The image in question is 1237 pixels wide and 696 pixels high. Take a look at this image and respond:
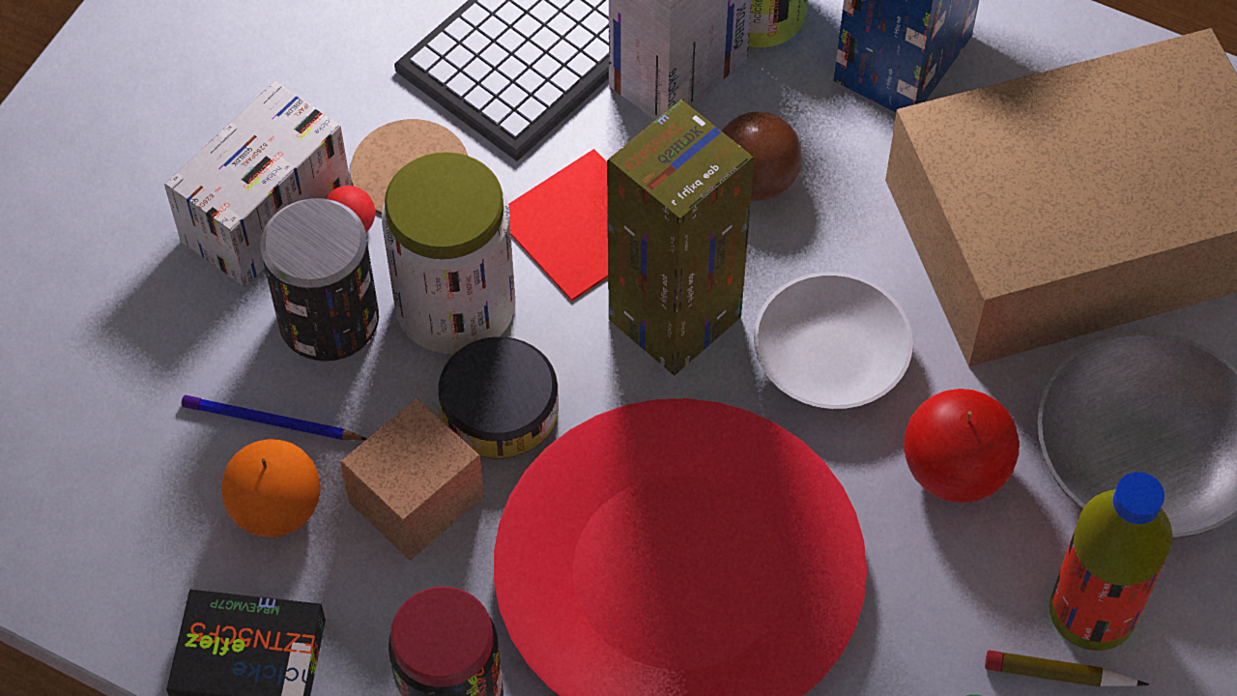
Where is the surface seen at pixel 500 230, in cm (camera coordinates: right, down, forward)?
(-8.2, -8.1, 167.2)

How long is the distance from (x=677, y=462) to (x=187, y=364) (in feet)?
1.199

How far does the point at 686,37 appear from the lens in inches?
70.47

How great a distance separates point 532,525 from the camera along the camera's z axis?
5.512ft

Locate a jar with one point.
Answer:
(448, 251)

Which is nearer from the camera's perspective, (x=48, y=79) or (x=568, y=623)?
(x=568, y=623)

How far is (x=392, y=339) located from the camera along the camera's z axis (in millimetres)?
1773

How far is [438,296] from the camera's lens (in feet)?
5.549

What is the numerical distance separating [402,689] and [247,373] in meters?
0.314

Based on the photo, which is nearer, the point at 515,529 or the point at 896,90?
the point at 515,529

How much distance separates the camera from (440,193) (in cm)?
166.8

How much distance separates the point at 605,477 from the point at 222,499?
0.875 feet

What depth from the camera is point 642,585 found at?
1667mm

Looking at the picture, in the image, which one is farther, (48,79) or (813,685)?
(48,79)

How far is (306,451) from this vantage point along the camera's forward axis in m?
1.725

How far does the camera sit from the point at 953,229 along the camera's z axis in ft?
5.611

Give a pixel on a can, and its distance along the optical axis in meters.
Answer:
(320,278), 1.670 meters

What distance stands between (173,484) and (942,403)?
0.543 metres

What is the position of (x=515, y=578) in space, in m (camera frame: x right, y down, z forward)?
(-0.070, 0.158, 1.657)
